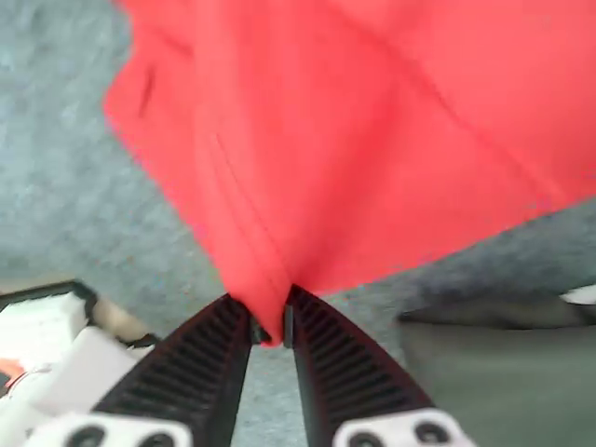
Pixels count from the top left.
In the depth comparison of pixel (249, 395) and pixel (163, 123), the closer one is pixel (163, 123).
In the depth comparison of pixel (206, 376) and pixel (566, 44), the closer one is pixel (206, 376).
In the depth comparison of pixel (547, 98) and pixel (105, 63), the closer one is pixel (547, 98).
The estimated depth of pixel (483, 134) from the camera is 6 inches.
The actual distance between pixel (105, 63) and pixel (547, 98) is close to 7 inches.
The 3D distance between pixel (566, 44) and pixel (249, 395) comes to 10 inches.
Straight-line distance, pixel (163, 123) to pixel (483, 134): 5 inches.
